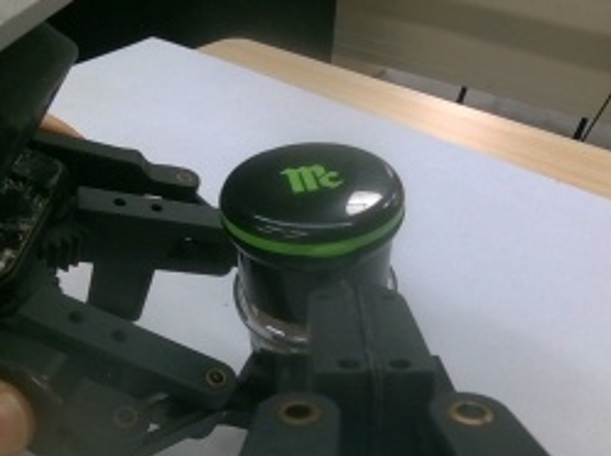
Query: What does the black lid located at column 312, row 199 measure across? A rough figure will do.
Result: Something like 40 millimeters.
